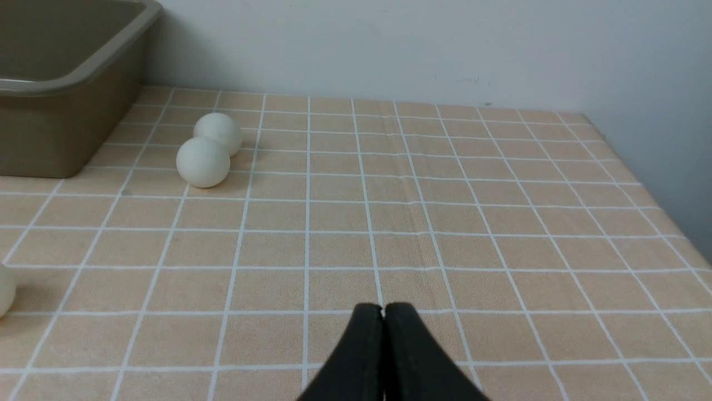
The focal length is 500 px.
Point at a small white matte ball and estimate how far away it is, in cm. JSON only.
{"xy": [6, 276], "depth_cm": 29.3}
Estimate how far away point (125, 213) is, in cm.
37.5
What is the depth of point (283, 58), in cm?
54.6
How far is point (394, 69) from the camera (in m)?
0.560
